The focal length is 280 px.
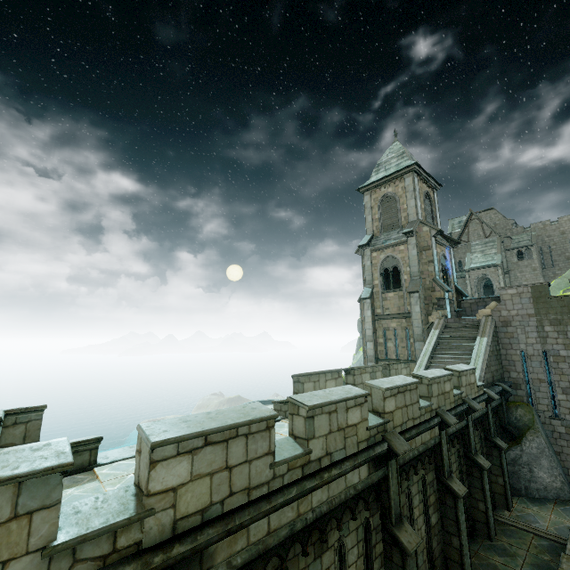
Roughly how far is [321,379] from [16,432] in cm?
871

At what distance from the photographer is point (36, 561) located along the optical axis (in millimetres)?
2936

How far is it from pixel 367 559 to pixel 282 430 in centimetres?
341

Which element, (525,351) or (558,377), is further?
(525,351)

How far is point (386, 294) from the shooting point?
24141mm

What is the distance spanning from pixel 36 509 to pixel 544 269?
5829 centimetres

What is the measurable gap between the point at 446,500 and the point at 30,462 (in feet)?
36.7

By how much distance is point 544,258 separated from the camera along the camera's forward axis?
43.3m

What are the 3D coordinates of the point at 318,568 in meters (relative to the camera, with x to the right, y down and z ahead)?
(0.66, 5.59, 5.62)

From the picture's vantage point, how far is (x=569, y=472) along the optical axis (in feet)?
47.6

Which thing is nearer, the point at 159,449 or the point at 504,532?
the point at 159,449

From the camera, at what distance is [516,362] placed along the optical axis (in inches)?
662

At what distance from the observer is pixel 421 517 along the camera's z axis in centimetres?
848

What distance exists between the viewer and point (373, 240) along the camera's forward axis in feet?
85.9

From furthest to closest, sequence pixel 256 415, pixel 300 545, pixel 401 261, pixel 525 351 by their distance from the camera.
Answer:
pixel 401 261
pixel 525 351
pixel 300 545
pixel 256 415

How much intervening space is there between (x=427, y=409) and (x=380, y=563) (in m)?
4.26

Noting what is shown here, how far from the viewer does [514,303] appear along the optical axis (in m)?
17.2

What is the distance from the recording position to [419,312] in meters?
21.4

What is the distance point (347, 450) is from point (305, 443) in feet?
4.36

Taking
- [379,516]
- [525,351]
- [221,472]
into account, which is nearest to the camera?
[221,472]

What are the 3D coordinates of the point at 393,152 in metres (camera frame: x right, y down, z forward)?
(10.45, -12.78, 27.53)

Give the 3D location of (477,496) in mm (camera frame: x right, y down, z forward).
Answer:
(7336, 8048, 10844)

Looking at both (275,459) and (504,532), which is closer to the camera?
(275,459)
